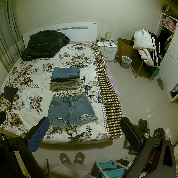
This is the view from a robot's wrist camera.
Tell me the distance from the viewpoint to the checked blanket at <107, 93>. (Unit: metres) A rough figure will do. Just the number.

0.89

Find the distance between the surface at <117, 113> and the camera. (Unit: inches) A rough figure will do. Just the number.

30

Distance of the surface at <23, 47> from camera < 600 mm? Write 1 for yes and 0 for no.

0

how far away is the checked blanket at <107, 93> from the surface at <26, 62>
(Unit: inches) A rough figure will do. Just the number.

59

